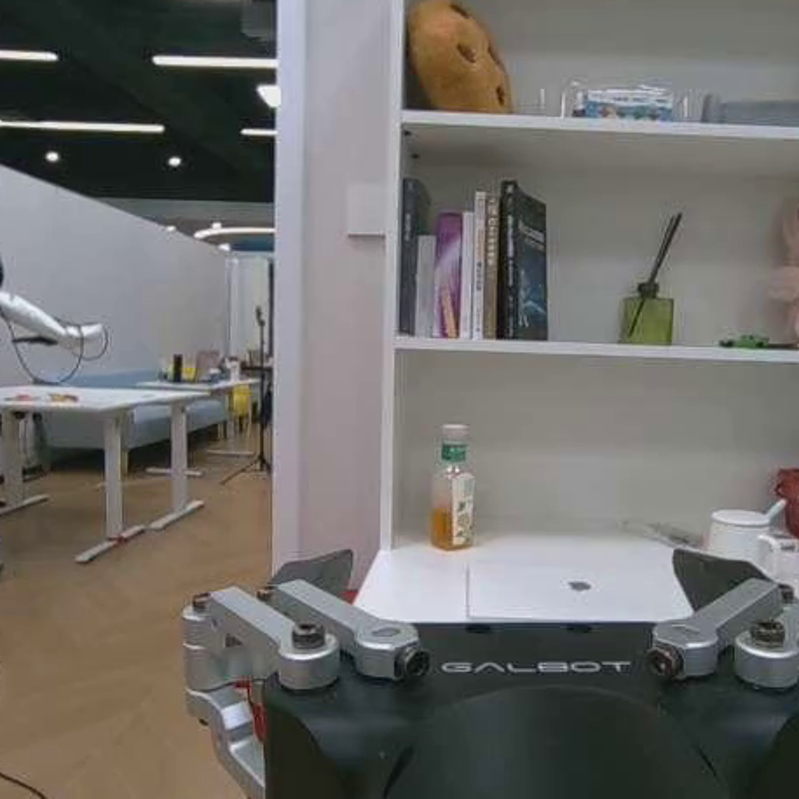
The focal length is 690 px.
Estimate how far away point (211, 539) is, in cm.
365.4
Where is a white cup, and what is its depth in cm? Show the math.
Location: (742, 536)
Edge pixels: (710, 531), (781, 547)
Size in the image = sqrt((781 - 710)^2 + (547 - 531)^2) = 73 px
Physical size: about 10.9 cm
Depth = focal length * physical size / size in the image = 690 * 10.9 / 73 = 103.0 cm
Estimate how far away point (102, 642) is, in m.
2.424
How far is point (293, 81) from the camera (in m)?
1.274
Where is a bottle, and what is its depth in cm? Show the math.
Location: (454, 484)
Edge pixels: (452, 424), (452, 550)
Size in the image = 550 - 424 = 126 px
Physical size: about 20.5 cm
Depth = focal length * physical size / size in the image = 690 * 20.5 / 126 = 112.3 cm
